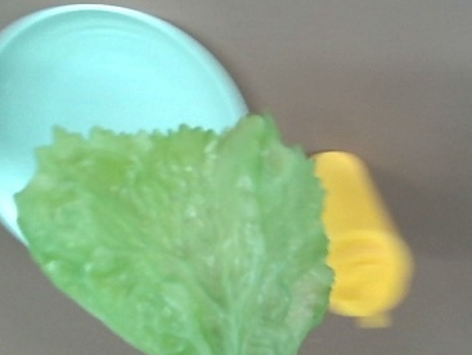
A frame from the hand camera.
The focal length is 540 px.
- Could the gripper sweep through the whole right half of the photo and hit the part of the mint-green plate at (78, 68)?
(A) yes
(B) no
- B
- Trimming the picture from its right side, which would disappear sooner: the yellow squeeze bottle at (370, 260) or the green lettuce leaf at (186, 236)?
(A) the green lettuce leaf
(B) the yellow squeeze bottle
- B
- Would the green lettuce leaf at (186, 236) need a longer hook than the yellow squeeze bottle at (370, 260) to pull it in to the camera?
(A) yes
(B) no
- B
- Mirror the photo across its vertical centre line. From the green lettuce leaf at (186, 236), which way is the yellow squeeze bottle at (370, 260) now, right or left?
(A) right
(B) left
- B
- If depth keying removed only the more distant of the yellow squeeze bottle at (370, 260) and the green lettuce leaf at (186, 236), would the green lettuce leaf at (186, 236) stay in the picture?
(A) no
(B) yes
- B
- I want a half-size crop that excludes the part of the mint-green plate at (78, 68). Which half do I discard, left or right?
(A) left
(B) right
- A
